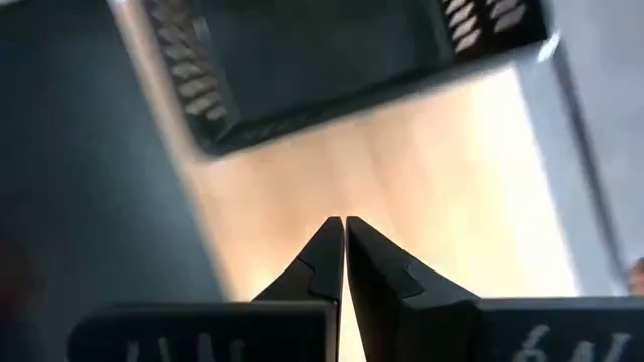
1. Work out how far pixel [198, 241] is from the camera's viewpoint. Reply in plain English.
Pixel [198, 241] is at a depth of 12.1 inches.
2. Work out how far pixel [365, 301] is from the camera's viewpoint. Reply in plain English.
Pixel [365, 301] is at a depth of 3.1 inches.
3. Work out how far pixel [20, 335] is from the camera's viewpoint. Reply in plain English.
Pixel [20, 335] is at a depth of 11.0 inches.
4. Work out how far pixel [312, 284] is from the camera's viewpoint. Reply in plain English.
Pixel [312, 284] is at a depth of 2.5 inches.
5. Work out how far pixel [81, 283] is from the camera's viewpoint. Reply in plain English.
Pixel [81, 283] is at a depth of 11.3 inches.
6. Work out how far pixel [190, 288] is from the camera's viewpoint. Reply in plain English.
Pixel [190, 288] is at a depth of 12.0 inches.
